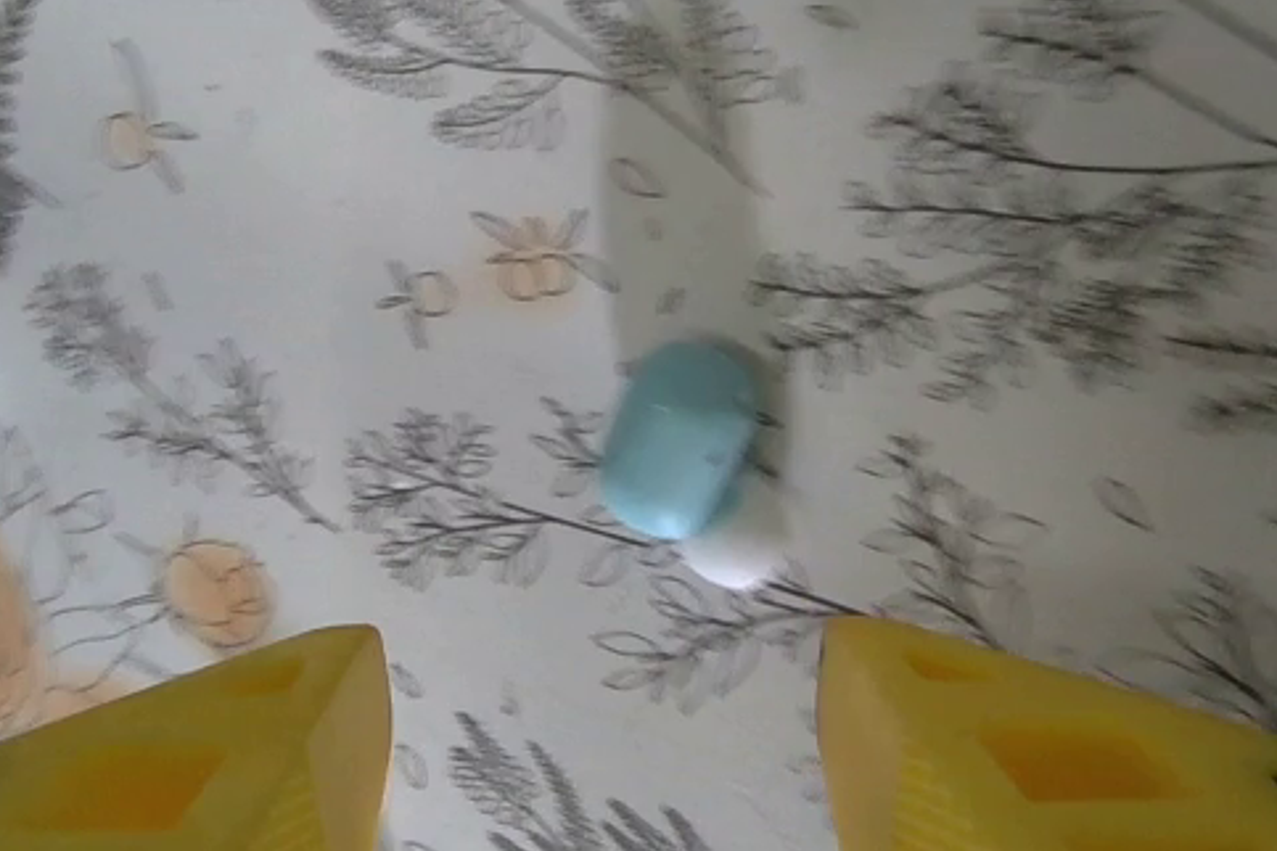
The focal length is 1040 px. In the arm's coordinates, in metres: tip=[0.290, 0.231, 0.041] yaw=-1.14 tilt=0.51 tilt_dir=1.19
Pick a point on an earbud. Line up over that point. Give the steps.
Earbud: at (736, 543)
Where the gripper would land: (681, 579)
Error right in the image ≈ 0.007 m
Error up in the image ≈ 0.005 m
Image right, in the arm's axes = (cos(yaw), sin(yaw)) = (cos(-1.14), sin(-1.14)) = (0.418, -0.909)
Image up, in the arm's axes = (-sin(yaw), cos(yaw)) = (0.909, 0.418)
Move = error right × image right + error up × image up = 0.007 × (0.418, -0.909) + 0.005 × (0.909, 0.418) = (0.007, -0.004) m
Target = tip + move = (0.290, 0.231) + (0.007, -0.004) = (0.297, 0.227) m
Distance to move = √(0.007² + (-0.004)²) = 0.008 m
Lined up before the move (within 0.02 m)? 0.008 < 0.02, so yes
